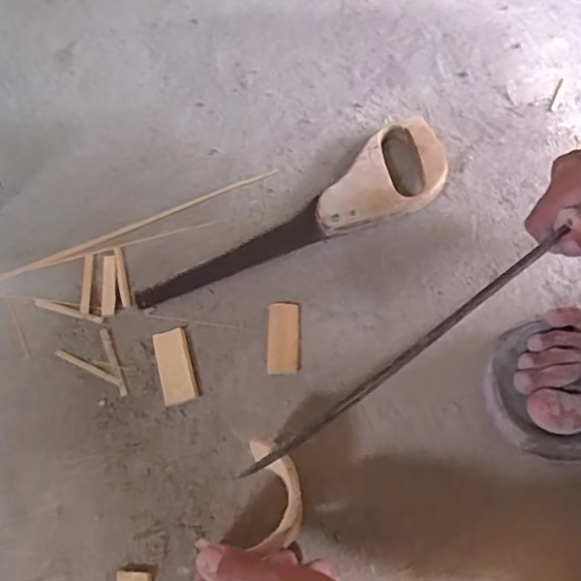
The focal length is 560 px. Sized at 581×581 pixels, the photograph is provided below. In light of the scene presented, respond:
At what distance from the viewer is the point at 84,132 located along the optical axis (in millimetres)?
588

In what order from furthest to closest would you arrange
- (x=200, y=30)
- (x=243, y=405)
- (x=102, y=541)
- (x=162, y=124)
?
1. (x=200, y=30)
2. (x=162, y=124)
3. (x=243, y=405)
4. (x=102, y=541)

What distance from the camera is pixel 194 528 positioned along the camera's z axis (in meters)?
0.40

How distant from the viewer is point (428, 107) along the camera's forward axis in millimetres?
605

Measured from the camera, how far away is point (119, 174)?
1.854ft

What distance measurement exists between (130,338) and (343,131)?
12.14 inches

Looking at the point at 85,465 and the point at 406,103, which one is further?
the point at 406,103

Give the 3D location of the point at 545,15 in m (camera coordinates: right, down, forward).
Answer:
(0.318, -0.342, 0.687)

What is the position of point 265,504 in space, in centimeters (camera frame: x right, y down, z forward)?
(-1.8, 15.5, 40.3)

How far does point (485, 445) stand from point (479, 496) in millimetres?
38

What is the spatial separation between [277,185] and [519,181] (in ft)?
0.80

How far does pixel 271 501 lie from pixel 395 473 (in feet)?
0.32

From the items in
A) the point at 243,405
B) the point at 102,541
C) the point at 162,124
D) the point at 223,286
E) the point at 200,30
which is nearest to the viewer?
the point at 102,541

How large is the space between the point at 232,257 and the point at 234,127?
0.545 ft

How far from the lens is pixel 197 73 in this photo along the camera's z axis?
63.5 cm

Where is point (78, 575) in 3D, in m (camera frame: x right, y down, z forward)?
(-0.146, 0.196, 0.389)

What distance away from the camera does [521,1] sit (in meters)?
0.70

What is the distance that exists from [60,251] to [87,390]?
142 mm

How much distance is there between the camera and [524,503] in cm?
41.0

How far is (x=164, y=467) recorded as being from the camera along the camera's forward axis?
0.42 m

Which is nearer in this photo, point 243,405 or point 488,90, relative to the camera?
point 243,405

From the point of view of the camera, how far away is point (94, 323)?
1.580ft

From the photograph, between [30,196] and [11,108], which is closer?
[30,196]
